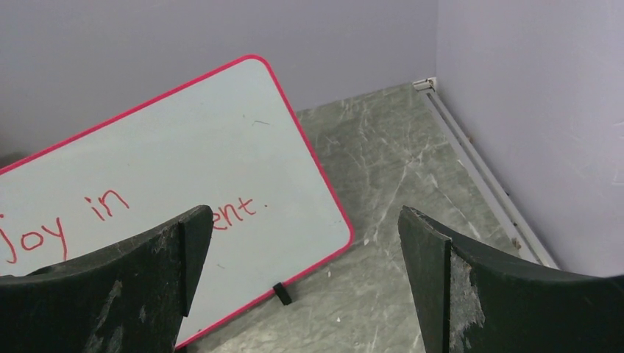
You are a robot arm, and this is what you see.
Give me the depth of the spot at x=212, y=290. approx. 42.5 cm
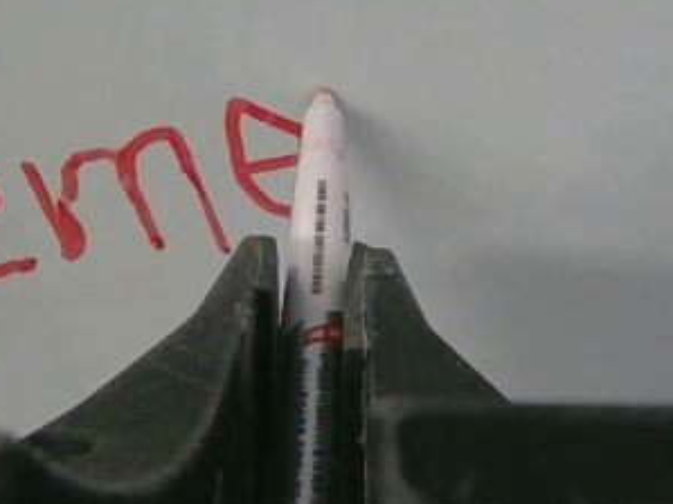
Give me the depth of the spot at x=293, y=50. approx. 19.6 cm
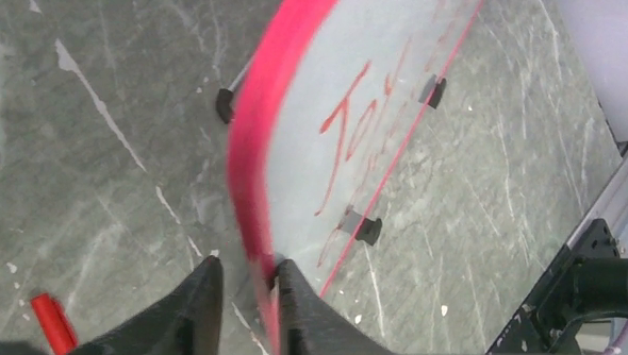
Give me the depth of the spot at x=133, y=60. approx. 31.1 cm
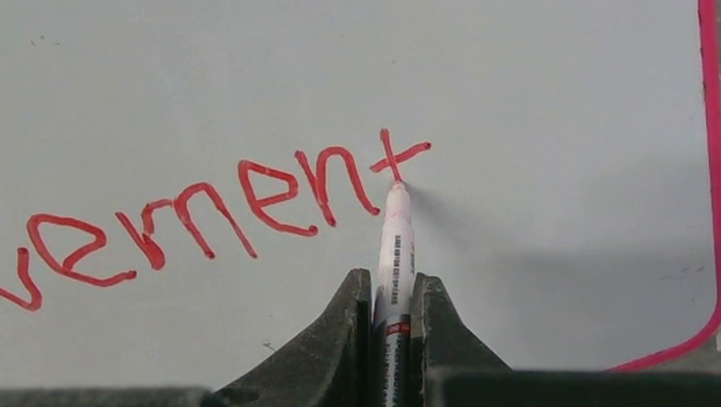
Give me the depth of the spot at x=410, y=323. approx. 12.2 cm
